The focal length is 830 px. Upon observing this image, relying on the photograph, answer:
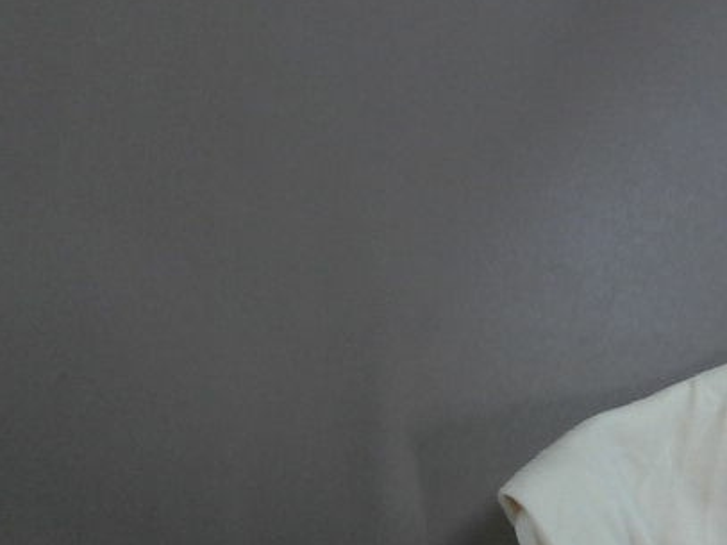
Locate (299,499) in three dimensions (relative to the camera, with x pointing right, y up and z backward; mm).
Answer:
(-16, -55, -201)

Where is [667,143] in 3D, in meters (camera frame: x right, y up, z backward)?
(0.096, 0.041, -0.260)

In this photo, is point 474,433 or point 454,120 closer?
point 474,433

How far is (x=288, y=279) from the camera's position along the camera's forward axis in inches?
8.85

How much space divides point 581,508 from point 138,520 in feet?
0.34

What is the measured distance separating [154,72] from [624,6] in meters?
0.15

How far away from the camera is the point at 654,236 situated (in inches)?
9.65

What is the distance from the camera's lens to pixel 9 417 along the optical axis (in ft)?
0.66

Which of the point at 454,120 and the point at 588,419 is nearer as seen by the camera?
the point at 588,419

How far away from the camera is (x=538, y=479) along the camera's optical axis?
0.626 ft

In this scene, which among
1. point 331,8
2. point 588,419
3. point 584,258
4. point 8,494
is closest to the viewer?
point 8,494

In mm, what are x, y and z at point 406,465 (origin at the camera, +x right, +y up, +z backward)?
(11, -49, -207)

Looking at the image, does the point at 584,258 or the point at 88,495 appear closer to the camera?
the point at 88,495

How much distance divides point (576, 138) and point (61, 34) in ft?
0.50

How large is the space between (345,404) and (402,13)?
12.8 centimetres

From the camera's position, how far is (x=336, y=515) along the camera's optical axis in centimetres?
20.0

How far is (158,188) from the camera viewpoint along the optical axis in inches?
9.09

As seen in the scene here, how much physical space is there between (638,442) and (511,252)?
0.07 m

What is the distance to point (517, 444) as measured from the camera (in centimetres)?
21.3

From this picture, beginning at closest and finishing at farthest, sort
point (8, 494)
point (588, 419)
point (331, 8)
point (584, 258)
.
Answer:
1. point (8, 494)
2. point (588, 419)
3. point (584, 258)
4. point (331, 8)

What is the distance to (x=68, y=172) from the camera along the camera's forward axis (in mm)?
229

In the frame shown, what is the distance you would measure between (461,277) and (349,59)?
7.6 centimetres

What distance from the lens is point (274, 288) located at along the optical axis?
223 mm
